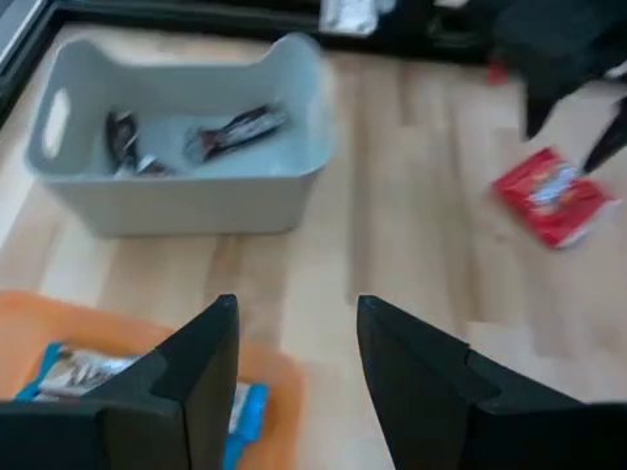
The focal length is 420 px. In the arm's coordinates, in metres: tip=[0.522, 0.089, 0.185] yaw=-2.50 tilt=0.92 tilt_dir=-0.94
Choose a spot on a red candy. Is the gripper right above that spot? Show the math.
Red candy: pixel (561, 214)
Spot straight below the gripper: (274, 428)
Error right in the picture ≈ 0.235 m
Error up in the picture ≈ 0.157 m
Picture right, in the arm's axes = (cos(yaw), sin(yaw)) = (cos(-2.50), sin(-2.50)) = (-0.801, -0.598)
Picture up, in the arm's axes = (-sin(yaw), cos(yaw)) = (0.598, -0.801)
Move = error right × picture right + error up × picture up = 0.235 × (-0.801, -0.598) + 0.157 × (0.598, -0.801) = (-0.094, -0.266) m
Target = tip + move = (0.522, 0.089) + (-0.094, -0.266) = (0.428, -0.177) m
Length of the move = √((-0.094)² + (-0.266)²) = 0.282 m
Lined up (within 0.02 m)? 0.282 ≥ 0.02, so no
